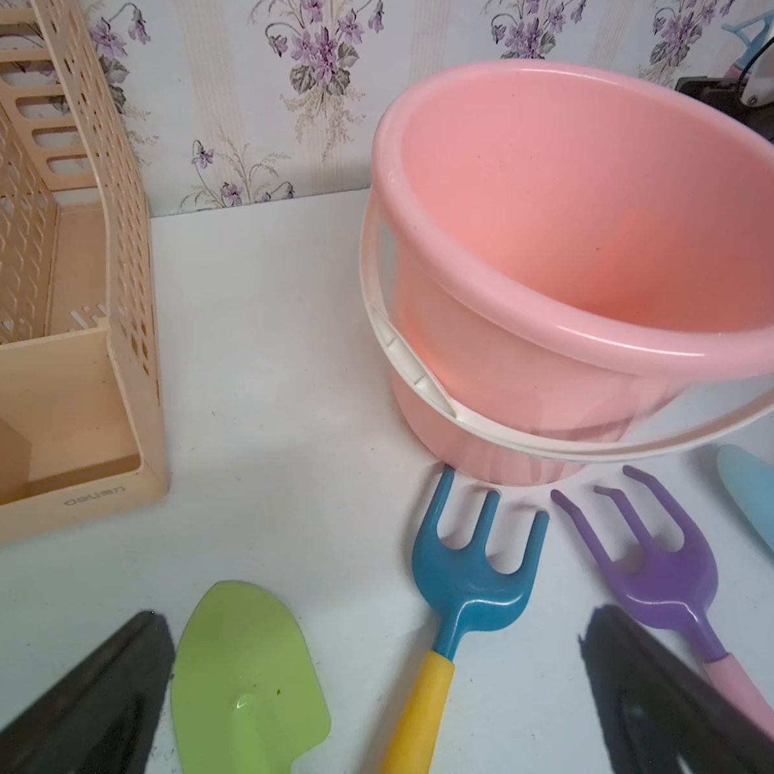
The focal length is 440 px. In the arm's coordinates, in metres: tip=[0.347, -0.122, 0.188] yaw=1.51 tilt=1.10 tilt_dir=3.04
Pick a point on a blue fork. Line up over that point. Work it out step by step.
Blue fork: at (473, 575)
Going straight down, the gripper lands at: (353, 685)
Offset right in the image ≈ 0.067 m
Offset up in the image ≈ 0.049 m
Image right, in the arm's axes = (cos(yaw), sin(yaw)) = (cos(1.51), sin(1.51)) = (0.061, 0.998)
Image up, in the arm's axes = (-sin(yaw), cos(yaw)) = (-0.998, 0.061)
Move = offset right * image right + offset up * image up = 0.067 * (0.061, 0.998) + 0.049 * (-0.998, 0.061) = (-0.045, 0.070) m
Goal = tip + move = (0.347, -0.122) + (-0.045, 0.070) = (0.302, -0.052) m
Distance to move = sqrt((-0.045)^2 + 0.070^2) = 0.083 m
Lined up before the move (within 0.02 m)? 0.083 >= 0.02, so no
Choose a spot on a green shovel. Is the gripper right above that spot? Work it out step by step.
Green shovel: at (244, 675)
Going straight down, the gripper lands at: (353, 685)
Offset right in the image ≈ -0.058 m
Offset up in the image ≈ 0.002 m
Image right, in the arm's axes = (cos(yaw), sin(yaw)) = (cos(1.51), sin(1.51)) = (0.061, 0.998)
Image up, in the arm's axes = (-sin(yaw), cos(yaw)) = (-0.998, 0.061)
Move = offset right * image right + offset up * image up = -0.058 * (0.061, 0.998) + 0.002 * (-0.998, 0.061) = (-0.006, -0.058) m
Goal = tip + move = (0.347, -0.122) + (-0.006, -0.058) = (0.341, -0.180) m
Distance to move = sqrt((-0.006)^2 + (-0.058)^2) = 0.058 m
Lined up (within 0.02 m)? 0.058 >= 0.02, so no
